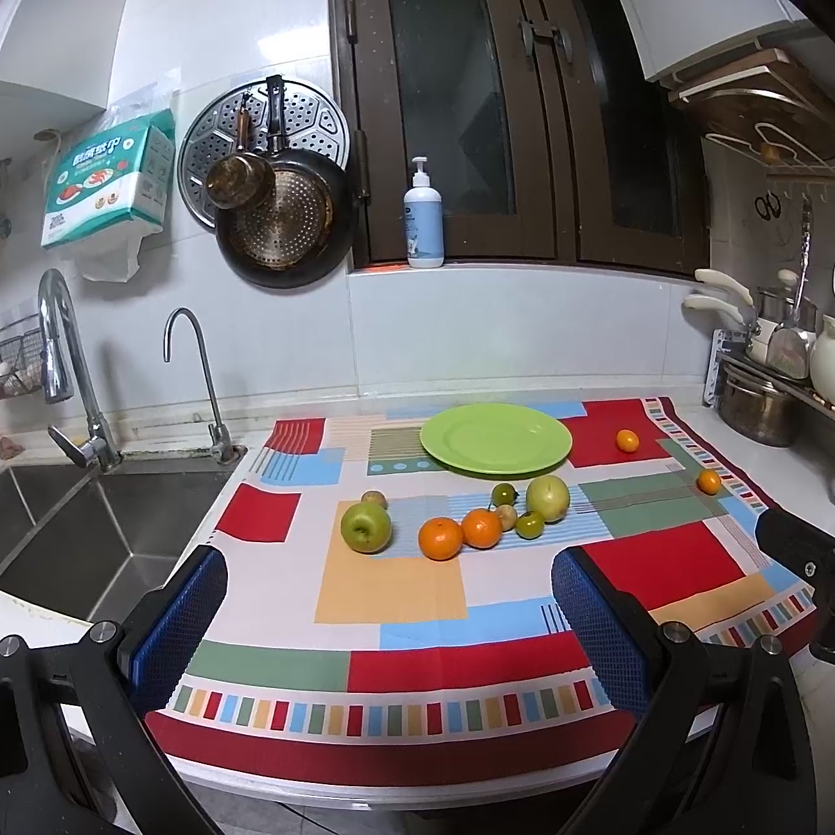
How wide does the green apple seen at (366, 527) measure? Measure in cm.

My estimate is 4.8 centimetres.

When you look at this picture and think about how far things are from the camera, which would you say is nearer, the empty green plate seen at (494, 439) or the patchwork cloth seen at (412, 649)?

That's the patchwork cloth.

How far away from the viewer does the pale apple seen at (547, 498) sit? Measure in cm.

Depth: 37.5 centimetres.

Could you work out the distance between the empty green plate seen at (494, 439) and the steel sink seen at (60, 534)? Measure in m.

The distance is about 0.695 metres.

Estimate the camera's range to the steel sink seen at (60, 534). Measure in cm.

About 44.2 centimetres from the camera.

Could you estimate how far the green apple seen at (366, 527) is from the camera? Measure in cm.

That's 36.1 centimetres.

